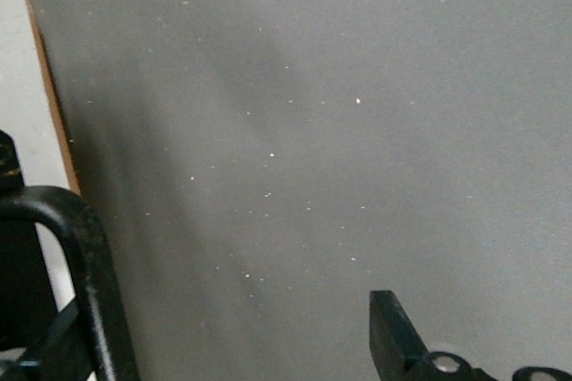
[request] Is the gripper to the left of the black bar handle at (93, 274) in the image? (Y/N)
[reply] N
